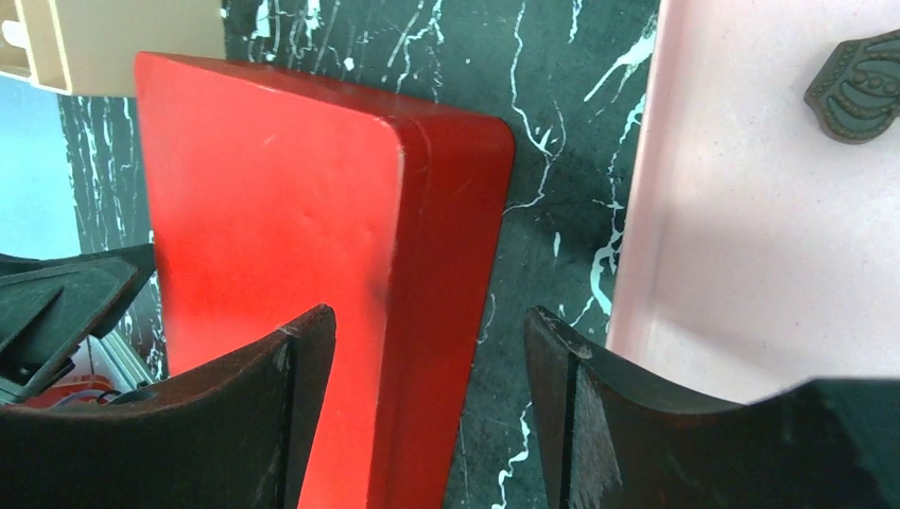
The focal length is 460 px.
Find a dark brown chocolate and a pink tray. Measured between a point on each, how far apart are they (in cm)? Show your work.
Dark brown chocolate: at (851, 95), depth ≈ 11.1 cm
Pink tray: at (758, 306), depth ≈ 14.7 cm
Offset across the image ≈ 5.5 cm
Depth offset = 14.7 - 11.1 = 3.6 cm
Distance = sqrt(offset across the image^2 + depth offset^2) = sqrt(5.5^2 + 3.6^2) = 6.6 cm
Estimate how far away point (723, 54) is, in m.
0.136
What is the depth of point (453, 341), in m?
0.206
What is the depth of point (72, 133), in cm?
54.4
